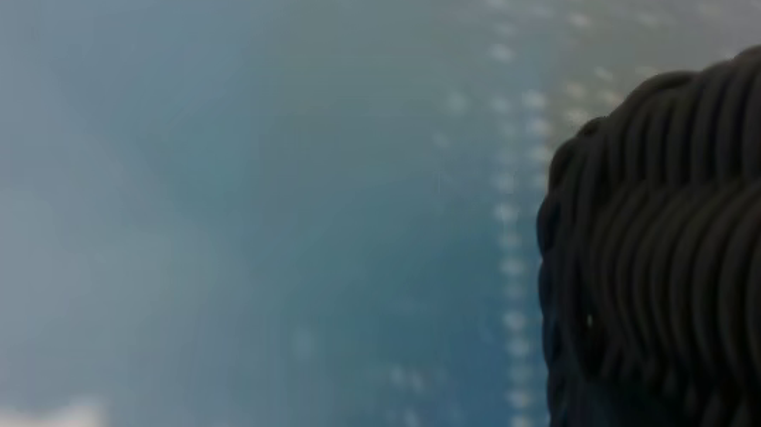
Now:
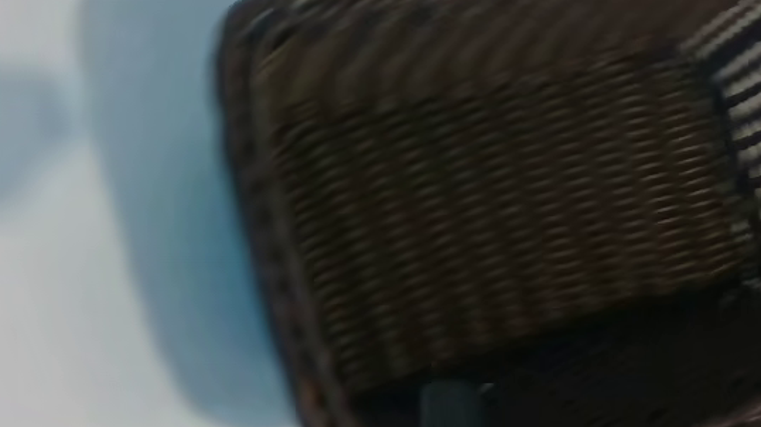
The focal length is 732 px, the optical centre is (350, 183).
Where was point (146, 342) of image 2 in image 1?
out of view
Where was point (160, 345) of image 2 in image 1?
out of view
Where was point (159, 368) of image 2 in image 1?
out of view
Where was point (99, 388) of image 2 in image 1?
out of view
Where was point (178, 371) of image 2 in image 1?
out of view
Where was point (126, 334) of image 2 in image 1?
out of view
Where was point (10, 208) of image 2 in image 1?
out of view
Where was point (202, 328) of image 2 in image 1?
out of view
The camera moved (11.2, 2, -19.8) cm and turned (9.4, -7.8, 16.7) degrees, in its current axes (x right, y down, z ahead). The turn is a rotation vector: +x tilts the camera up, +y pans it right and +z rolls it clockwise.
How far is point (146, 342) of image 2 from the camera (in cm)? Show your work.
Match in image 1: out of view, so can't triangulate
Depth by eye ≈ 23.9 cm
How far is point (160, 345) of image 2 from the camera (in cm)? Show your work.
Match in image 1: out of view, so can't triangulate
Depth by eye ≈ 24.0 cm
